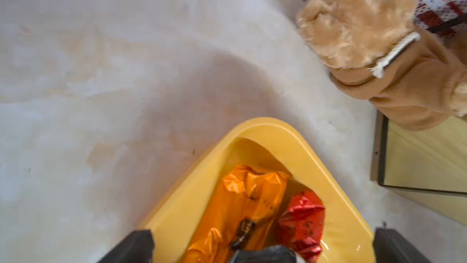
What's the approach-axis offset to the orange bag at column 246, row 200 from the fingertips?
=> 107 millimeters
Estimate how far the orange bag at column 246, row 200 sits to the left or right of the gripper tips.
=> Left by 13 millimeters
